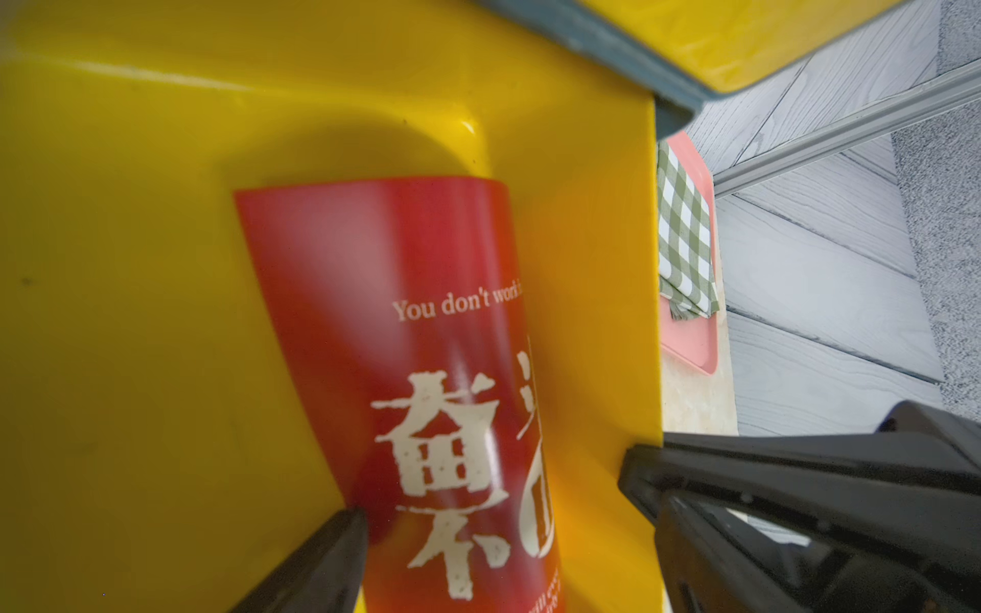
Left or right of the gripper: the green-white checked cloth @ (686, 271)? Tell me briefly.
For the green-white checked cloth, it's right.

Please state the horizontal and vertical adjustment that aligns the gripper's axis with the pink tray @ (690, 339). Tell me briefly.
Move the gripper 23.1 centimeters right and 11.9 centimeters down.

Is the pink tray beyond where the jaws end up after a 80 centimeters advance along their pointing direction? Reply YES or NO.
NO

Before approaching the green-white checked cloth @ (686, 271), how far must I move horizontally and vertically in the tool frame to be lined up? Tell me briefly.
The gripper should go 21.6 centimeters right and 4.3 centimeters down.

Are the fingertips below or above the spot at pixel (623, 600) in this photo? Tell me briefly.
In the photo, the fingertips are above the spot at pixel (623, 600).

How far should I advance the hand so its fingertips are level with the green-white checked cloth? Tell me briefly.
About 32.2 centimeters.

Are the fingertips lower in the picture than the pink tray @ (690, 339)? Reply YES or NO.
YES.

